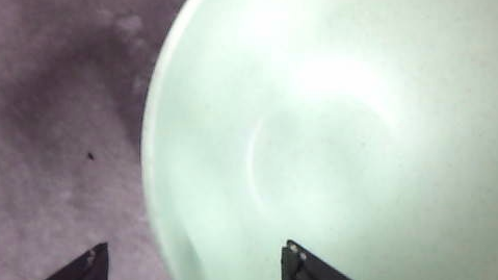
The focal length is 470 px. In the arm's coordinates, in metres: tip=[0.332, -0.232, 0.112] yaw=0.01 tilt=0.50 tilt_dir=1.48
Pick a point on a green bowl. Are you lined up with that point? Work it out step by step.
Green bowl: at (335, 101)
Going straight down, the gripper lands at: (193, 253)
Error right in the picture ~ 0.069 m
Error up in the picture ~ 0.065 m
Picture right, in the arm's axes = (cos(yaw), sin(yaw)) = (cos(0.01), sin(0.01)) = (1.000, 0.010)
Picture up, in the arm's axes = (-sin(yaw), cos(yaw)) = (-0.010, 1.000)
Move = error right * picture right + error up * picture up = 0.069 * (1.000, 0.010) + 0.065 * (-0.010, 1.000) = (0.068, 0.066) m
New position = tip + move = (0.332, -0.232) + (0.068, 0.066) = (0.400, -0.166) m
Distance to move = sqrt(0.068**2 + 0.066**2) = 0.095 m
Lined up (within 0.02 m)? 0.095 >= 0.02, so no
